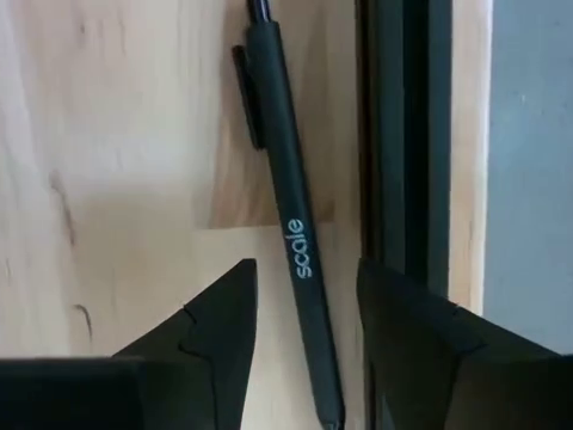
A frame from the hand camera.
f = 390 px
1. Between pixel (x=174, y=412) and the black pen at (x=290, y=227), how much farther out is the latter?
7.2 centimeters
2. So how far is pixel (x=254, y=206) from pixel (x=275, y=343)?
4.6 centimeters
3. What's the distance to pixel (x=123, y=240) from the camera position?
12.1 centimeters
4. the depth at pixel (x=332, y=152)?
11.9 centimeters
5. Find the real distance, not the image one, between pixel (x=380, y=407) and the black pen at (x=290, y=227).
6.8 centimeters
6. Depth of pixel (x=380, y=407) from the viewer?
12.8 centimeters
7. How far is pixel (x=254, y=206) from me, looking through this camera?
12.0 centimeters
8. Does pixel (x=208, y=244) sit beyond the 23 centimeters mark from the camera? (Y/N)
N
